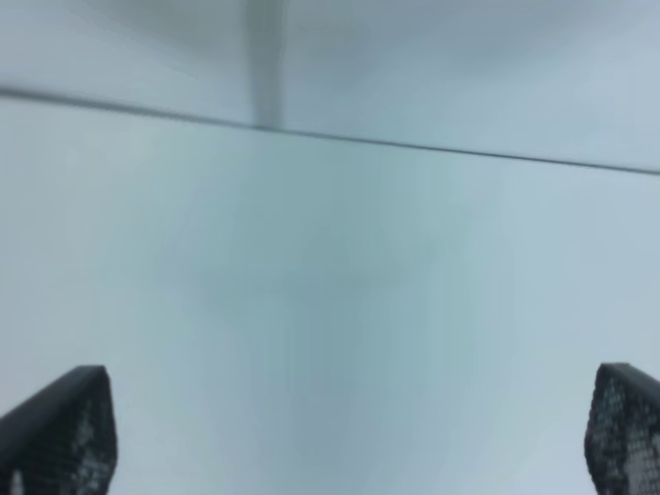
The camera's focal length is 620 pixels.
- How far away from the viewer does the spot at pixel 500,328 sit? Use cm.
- 31.4 cm, roughly.
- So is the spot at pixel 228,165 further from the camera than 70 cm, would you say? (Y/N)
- N
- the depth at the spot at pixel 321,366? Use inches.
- Approximately 12.0 in.
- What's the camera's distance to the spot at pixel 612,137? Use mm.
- 304 mm from the camera.
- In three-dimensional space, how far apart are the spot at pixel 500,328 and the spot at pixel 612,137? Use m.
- Just about 0.107 m.
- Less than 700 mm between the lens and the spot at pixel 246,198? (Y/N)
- Y
